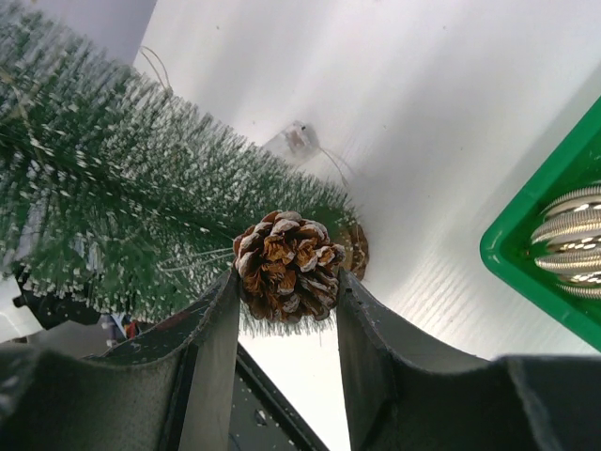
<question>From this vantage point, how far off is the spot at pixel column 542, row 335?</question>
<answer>26.1 centimeters</answer>
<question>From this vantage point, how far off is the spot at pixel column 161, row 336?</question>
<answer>8.1 centimeters</answer>
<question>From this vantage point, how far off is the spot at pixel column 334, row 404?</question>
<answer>7.9 centimeters</answer>
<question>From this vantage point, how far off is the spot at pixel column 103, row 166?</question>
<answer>15.3 centimeters</answer>
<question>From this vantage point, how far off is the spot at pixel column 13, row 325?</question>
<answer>39.3 centimeters</answer>
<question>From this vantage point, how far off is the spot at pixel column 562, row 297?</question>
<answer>20.9 centimeters</answer>
